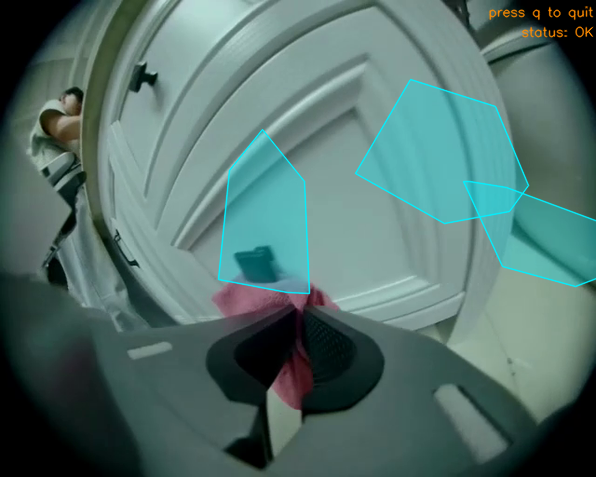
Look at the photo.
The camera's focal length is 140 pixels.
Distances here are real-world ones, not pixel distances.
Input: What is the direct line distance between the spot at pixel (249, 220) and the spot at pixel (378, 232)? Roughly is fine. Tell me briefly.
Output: 0.09 metres
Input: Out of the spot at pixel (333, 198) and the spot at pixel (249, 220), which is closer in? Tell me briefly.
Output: Should be the spot at pixel (333, 198).
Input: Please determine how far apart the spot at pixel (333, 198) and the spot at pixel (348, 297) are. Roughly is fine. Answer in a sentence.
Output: It comes to 0.09 metres.
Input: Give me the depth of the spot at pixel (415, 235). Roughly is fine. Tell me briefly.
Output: Looks like 0.08 metres.
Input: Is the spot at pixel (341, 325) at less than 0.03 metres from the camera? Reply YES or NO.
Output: NO.
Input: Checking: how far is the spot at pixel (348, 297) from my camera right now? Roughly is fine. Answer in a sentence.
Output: It's about 0.12 metres away.
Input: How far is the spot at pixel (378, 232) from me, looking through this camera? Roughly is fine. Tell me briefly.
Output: Depth: 0.08 metres.
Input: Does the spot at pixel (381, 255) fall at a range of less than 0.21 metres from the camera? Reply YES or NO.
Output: YES.
